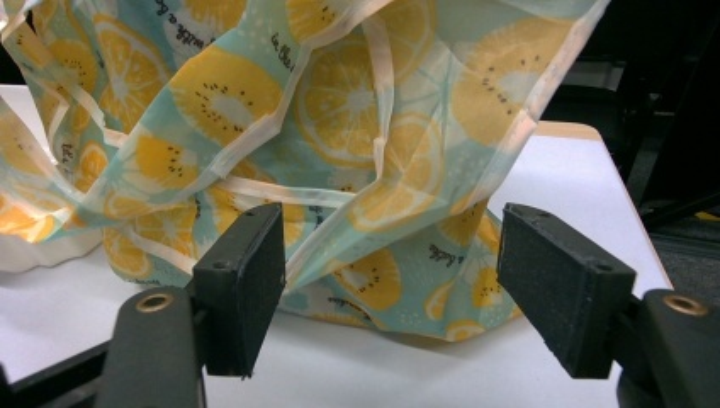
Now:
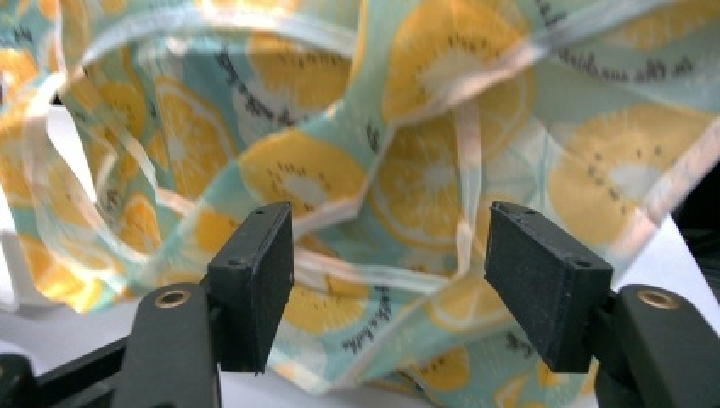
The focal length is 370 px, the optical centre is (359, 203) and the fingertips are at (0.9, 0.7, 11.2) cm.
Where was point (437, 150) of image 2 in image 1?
[357, 77]
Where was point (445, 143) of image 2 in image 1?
[365, 70]
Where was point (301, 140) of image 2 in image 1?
[217, 54]
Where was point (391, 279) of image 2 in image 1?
[323, 199]
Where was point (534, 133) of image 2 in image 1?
[439, 53]
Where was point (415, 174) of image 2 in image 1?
[338, 99]
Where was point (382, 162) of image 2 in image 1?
[302, 83]
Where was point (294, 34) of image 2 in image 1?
out of view
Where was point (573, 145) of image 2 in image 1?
[471, 61]
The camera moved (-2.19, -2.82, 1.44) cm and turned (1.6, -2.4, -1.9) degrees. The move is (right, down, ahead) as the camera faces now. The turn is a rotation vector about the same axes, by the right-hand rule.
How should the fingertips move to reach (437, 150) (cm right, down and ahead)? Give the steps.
Same point in image 1: (357, 77)
Lens distortion: small
Without the rotation = (357, 77) rotated by (-1.6, 2.4, 1.9) degrees = (376, 89)
Parallax in x = 376 - 437 = -61 px
Pixels from centre = 376 - 359 = 17 px
Depth = (focal length × move right - pixels from centre × move ahead) / parallax = (370 × (-2.19) - 17 × 1.44) / (-61) = (-810.3 - 24.48) / (-61) = -834.78 / (-61) = 13.7 cm
Right of the camera = (x - centre x) × depth / focal length = (437 - 359) × 13.7 / 370 = 2.9 cm
Down from the camera = (y - centre y) × depth / focal length = (150 - 203) × 13.7 / 370 = -2.0 cm
Offset = (right, down, depth) - fingertips = (2.9, -2.0, 13.7) - (0.9, 0.7, 11.2) = (2.0, -2.7, 2.5) cm
If I closed now, would that point be between the fingertips? no
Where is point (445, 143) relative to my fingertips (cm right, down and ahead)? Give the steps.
Same point in image 1: (365, 70)
Lens distortion: small
Without the rotation = (365, 70) rotated by (-1.6, 2.4, 1.9) degrees = (385, 82)
Parallax in y = 82 - 143 = -61 px
Pixels from centre = 82 - 203 = -121 px
Depth = (focal length × move down - pixels from centre × move ahead) / parallax = (370 × (-2.82) - (-121) × 1.44) / (-61) = (-1043.4 - (-174.24)) / (-61) = -869.16 / (-61) = 14.2 cm
Right of the camera = (x - centre x) × depth / focal length = (445 - 359) × 14.2 / 370 = 3.3 cm
Down from the camera = (y - centre y) × depth / focal length = (143 - 203) × 14.2 / 370 = -2.3 cm
Offset = (right, down, depth) - fingertips = (3.3, -2.3, 14.2) - (0.9, 0.7, 11.2) = (2.4, -3.0, 3.0) cm
If I closed now, would that point be between the fingertips? no
